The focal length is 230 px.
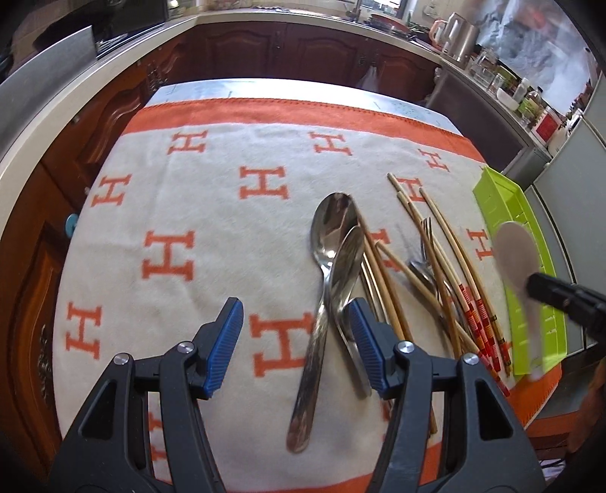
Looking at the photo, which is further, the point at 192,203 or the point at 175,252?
the point at 192,203

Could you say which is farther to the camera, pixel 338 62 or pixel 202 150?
pixel 338 62

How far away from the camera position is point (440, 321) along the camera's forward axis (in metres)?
0.172

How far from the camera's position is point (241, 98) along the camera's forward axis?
30.5 centimetres

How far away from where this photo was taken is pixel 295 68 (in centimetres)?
78.4

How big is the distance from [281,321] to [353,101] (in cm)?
38.5

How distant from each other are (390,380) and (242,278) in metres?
0.131

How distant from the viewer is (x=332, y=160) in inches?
10.03

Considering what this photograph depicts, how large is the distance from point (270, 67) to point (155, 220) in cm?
89.9

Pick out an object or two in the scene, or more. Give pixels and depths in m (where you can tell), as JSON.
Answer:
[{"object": "white ceramic spoon", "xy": [517, 250]}, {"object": "fork", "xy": [428, 232], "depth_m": 0.207}, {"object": "green tray", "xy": [500, 197]}, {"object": "orange-and-cream cloth", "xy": [212, 212], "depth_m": 0.196}]

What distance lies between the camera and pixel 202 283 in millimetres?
163

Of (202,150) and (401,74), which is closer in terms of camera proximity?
(202,150)

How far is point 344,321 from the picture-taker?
155 mm

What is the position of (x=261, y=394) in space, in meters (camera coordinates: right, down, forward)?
(-0.023, 0.105, 0.129)

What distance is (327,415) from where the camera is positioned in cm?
12.6

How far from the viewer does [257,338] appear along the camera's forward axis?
0.491 ft

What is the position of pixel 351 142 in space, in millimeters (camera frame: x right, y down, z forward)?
(72, -124, 281)

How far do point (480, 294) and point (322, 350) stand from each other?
0.188m
